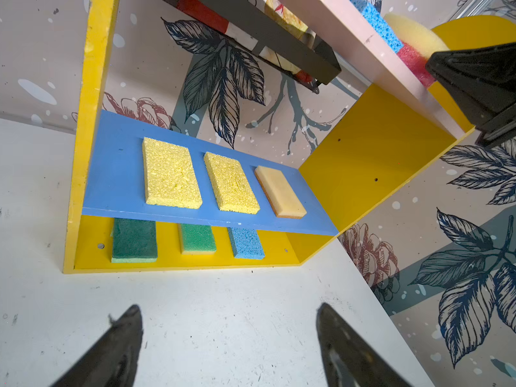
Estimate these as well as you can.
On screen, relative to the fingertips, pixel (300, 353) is lower.
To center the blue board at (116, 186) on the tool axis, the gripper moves 142 mm to the left and 34 mm down.
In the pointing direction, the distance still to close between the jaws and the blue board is 187 mm.
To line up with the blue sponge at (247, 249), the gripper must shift right.
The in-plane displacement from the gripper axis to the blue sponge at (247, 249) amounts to 44 mm to the right and 244 mm down.
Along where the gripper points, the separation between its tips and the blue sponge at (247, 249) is 315 mm.
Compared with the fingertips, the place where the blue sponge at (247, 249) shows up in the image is higher.
